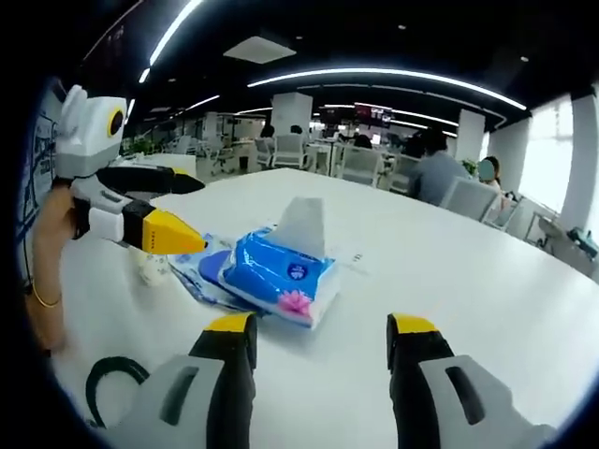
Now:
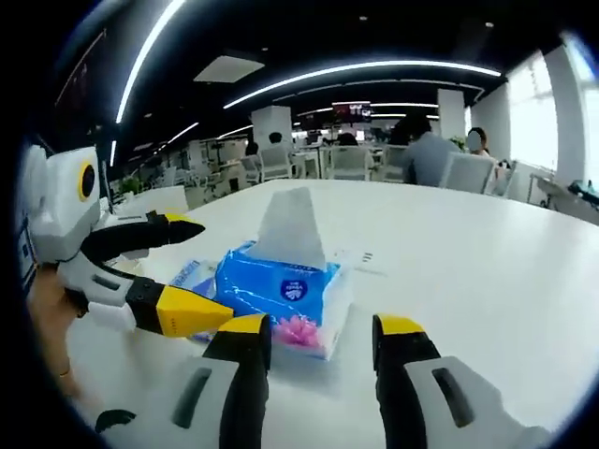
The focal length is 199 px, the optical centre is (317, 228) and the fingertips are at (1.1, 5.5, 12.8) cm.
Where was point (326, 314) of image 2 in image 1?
[318, 294]
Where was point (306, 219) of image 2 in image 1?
[317, 223]
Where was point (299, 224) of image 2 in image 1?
[311, 226]
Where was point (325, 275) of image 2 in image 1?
[322, 265]
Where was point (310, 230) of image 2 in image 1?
[318, 232]
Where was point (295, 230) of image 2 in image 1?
[306, 229]
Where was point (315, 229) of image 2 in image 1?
[322, 231]
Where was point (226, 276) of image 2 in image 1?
[247, 252]
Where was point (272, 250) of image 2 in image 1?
[286, 239]
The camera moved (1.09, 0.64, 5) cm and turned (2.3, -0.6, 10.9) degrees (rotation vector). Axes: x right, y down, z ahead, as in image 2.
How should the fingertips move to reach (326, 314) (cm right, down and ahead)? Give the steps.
In image 1: (318, 294)
Lens distortion: too large to triangulate
Depth ≈ 13.8 cm
Right of the camera ≈ 0.7 cm
Down from the camera ≈ 6.4 cm
Offset = (right, down, depth) − fingertips = (0.7, 6.4, 13.8) − (1.1, 5.5, 12.8) = (-0.4, 0.9, 1.0) cm
Between the fingers? maybe
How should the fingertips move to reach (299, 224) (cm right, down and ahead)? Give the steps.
In image 1: (311, 226)
Lens distortion: small
With the camera's turn undone = (311, 226) rotated by (-2.3, 0.6, -10.9) degrees = (314, 235)
Disparity in x = 314 − 299 = 15 px
Pixels from centre = 314 − 317 = -3 px
Depth = (focal length × move right − pixels from centre × move ahead) ÷ disparity = (199 × 1.09 − (-3) × 5) ÷ 15 = (216.91 − (-15)) ÷ 15 = 231.91 ÷ 15 = 15.5 cm
Right of the camera = (x − centre x) × depth ÷ focal length = (299 − 317) × 15.5 ÷ 199 = -1.4 cm
Down from the camera = (y − centre y) × depth ÷ focal length = (224 − 228) × 15.5 ÷ 199 = -0.3 cm
Offset = (right, down, depth) − fingertips = (-1.4, -0.3, 15.5) − (1.1, 5.5, 12.8) = (-2.5, -5.8, 2.7) cm
Between the fingers? no
